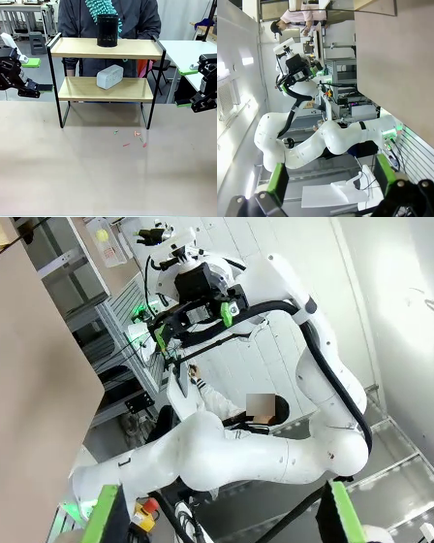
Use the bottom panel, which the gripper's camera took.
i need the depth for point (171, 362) 90.8 in
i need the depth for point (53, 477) 21.7 in
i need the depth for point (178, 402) 79.1 in
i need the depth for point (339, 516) 4.4 in
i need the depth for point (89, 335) 96.1 in
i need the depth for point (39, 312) 28.4 in
